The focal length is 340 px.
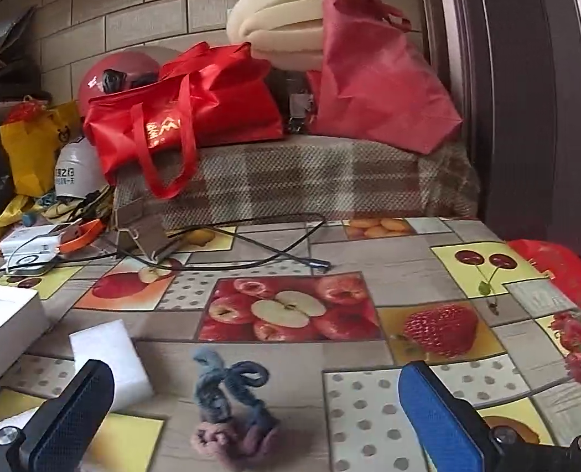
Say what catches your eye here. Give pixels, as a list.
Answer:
- knotted hair ties (230, 414)

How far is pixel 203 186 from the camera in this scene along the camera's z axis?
0.634 m

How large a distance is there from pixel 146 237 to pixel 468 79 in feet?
2.275

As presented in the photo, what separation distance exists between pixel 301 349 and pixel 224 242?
0.257m

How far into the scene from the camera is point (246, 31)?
62.3 cm

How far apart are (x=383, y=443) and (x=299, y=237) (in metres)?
0.327

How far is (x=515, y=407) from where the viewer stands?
17.9 cm

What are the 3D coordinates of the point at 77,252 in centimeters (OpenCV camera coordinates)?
(-33.2, 2.0, 45.9)

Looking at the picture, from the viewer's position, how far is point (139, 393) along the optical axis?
0.637 feet

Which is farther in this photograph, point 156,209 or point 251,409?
point 156,209

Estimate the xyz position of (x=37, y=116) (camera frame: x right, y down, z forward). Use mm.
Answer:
(-650, -335, 678)

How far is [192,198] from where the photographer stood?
642 millimetres

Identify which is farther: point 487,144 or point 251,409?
point 487,144

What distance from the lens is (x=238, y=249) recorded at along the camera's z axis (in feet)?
1.489

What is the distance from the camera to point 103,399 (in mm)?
88

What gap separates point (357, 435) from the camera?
0.178 meters

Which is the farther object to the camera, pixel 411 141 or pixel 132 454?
pixel 411 141

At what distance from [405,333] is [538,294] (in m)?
0.177
